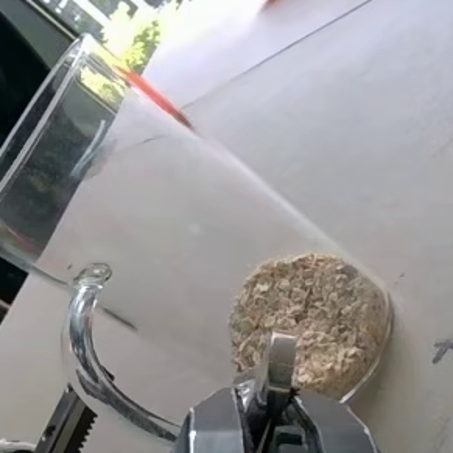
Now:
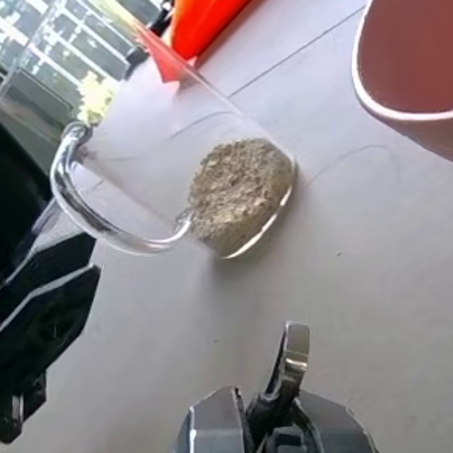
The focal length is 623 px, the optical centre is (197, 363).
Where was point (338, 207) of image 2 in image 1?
out of view
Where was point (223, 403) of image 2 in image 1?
on the gripper
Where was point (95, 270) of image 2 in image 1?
moved
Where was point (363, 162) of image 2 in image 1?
out of view
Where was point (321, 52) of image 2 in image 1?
out of view
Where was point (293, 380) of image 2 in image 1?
on the gripper
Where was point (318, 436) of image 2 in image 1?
on the gripper
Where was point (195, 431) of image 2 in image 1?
on the gripper
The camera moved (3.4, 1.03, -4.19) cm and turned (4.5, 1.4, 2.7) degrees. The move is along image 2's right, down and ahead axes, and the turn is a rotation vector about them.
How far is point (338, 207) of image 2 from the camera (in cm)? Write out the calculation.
Match in image 1: out of view, so can't triangulate
Depth ≈ 25.8 cm
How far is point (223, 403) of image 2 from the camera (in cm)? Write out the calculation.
Match in image 1: it moves with the camera, so can't triangulate
Depth ≈ 8.7 cm
